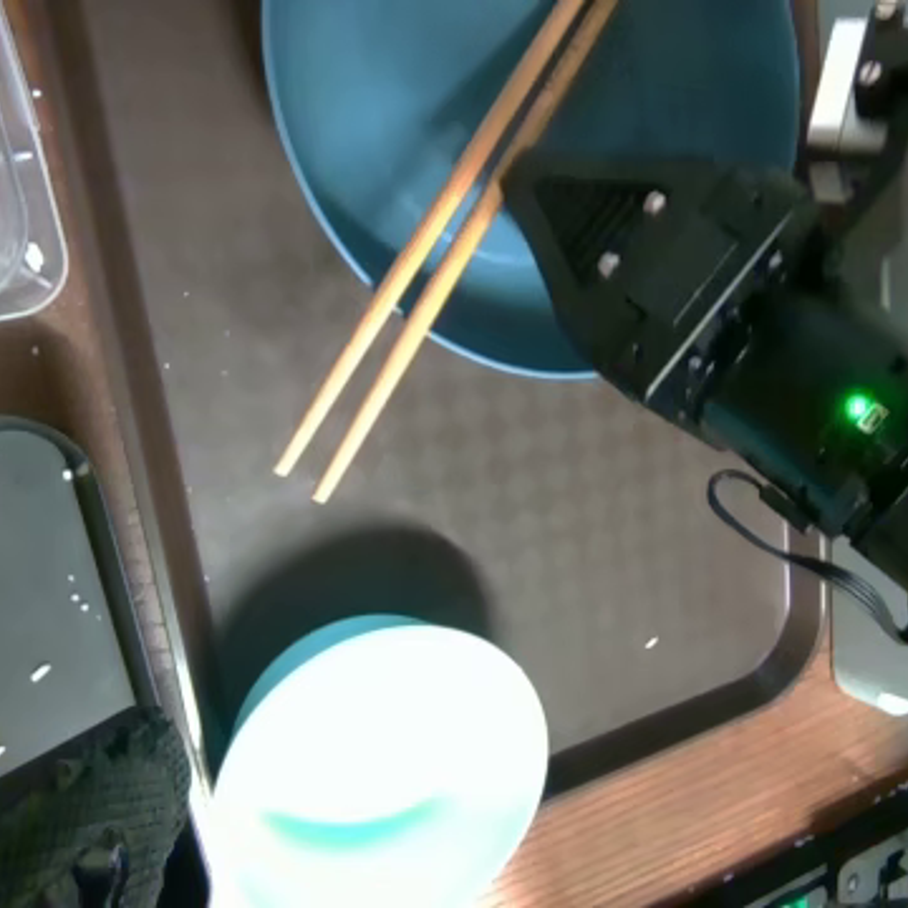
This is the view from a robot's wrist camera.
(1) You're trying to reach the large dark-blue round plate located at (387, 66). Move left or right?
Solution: Left.
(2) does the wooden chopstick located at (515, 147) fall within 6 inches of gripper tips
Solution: No.
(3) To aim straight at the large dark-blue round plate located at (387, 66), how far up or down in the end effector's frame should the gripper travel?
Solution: 2.7 inches up.
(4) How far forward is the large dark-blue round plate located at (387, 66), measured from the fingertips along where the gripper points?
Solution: Around 9.9 inches.
